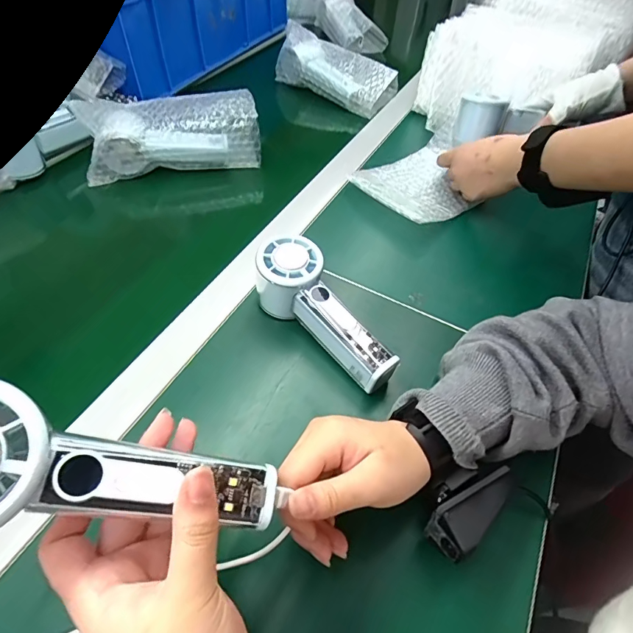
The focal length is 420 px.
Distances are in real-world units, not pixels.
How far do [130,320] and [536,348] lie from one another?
867 millimetres

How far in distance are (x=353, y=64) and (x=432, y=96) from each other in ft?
0.475

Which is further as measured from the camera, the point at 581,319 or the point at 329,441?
the point at 581,319

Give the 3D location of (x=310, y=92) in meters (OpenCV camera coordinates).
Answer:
(-0.009, -0.381, 0.716)

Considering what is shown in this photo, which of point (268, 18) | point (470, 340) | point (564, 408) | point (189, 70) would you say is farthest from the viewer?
point (268, 18)

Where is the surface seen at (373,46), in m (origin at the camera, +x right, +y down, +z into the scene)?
(0.117, -0.557, 0.867)

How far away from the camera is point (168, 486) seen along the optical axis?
0.181 m

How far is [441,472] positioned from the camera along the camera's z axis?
0.274 meters

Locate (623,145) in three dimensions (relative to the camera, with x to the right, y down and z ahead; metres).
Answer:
(0.241, -0.135, 0.332)

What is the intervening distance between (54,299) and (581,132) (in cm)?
94.4

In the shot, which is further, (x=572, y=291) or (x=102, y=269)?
(x=102, y=269)

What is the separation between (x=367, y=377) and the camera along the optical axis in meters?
0.331

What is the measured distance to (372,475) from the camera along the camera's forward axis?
0.770 ft

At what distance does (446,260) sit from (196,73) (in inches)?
20.48

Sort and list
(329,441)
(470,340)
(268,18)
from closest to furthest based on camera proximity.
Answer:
(329,441), (470,340), (268,18)

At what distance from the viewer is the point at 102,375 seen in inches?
37.57

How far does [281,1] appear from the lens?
86.3 cm

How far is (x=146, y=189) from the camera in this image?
0.554 m

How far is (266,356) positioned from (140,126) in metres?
0.336

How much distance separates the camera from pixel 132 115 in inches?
20.08

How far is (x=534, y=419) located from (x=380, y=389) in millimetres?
122

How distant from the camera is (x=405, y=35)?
55.10 inches

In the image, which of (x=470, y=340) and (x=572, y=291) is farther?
(x=572, y=291)
